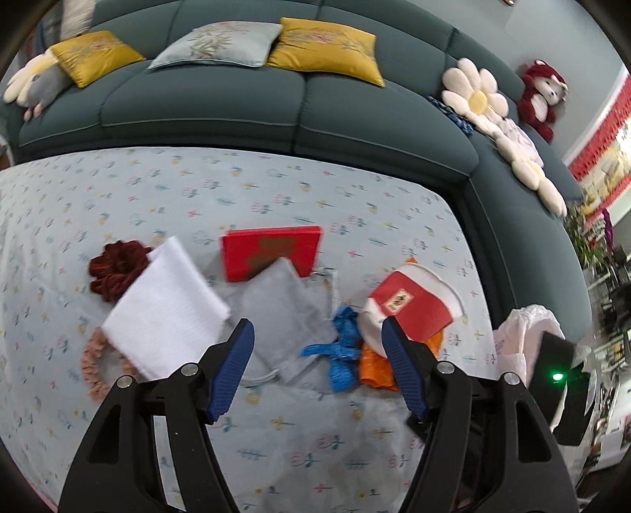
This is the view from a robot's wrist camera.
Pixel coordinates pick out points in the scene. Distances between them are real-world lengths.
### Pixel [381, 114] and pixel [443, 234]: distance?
approximately 507 mm

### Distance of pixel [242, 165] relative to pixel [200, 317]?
approximately 217 mm

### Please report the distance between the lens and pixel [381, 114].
approximately 647 mm

